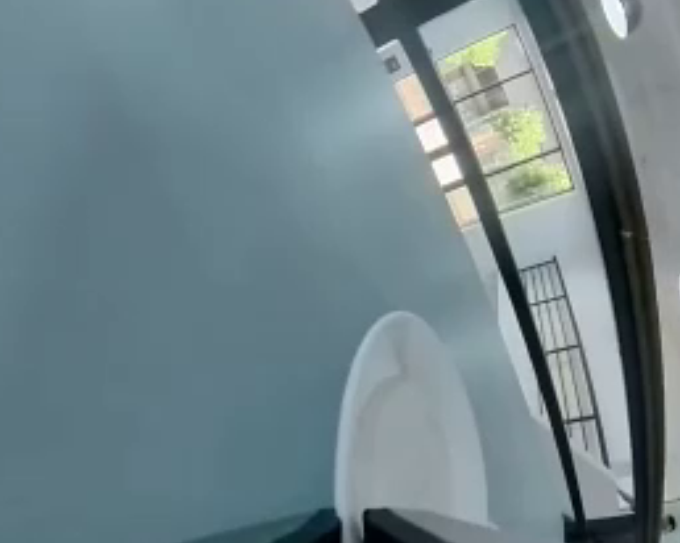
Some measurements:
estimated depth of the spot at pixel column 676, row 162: 474.6 cm
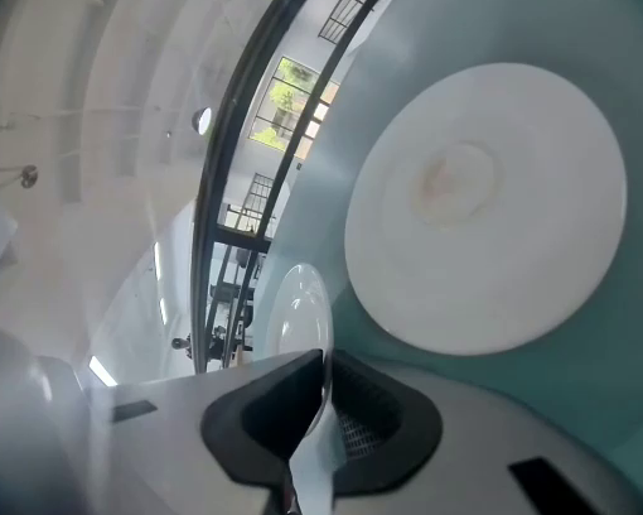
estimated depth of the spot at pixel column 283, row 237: 44.3 cm
